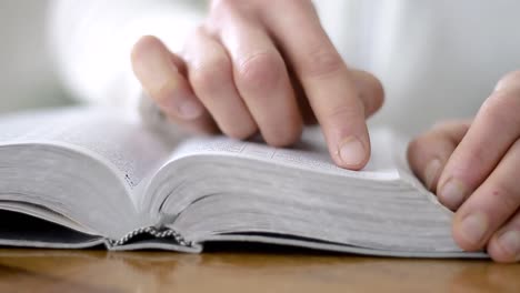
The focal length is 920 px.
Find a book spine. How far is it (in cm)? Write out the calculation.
Pixel: (152, 234)
Opposite edges: (109, 241), (190, 241)
Size in the image = 190 - 109 = 81 px
Actual size ≈ 3.6 cm
Depth = focal length × actual size / size in the image = 920 × 3.6 / 81 = 40.9 cm
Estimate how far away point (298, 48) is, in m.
0.449
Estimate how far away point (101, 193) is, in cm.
40.9
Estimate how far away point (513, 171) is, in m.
0.395
